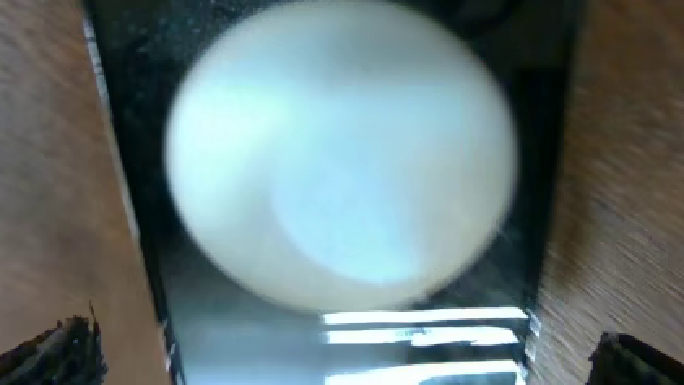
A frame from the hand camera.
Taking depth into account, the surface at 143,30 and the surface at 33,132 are three centimetres apart.
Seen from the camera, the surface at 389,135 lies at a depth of nine centimetres.
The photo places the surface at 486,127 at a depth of nine centimetres.
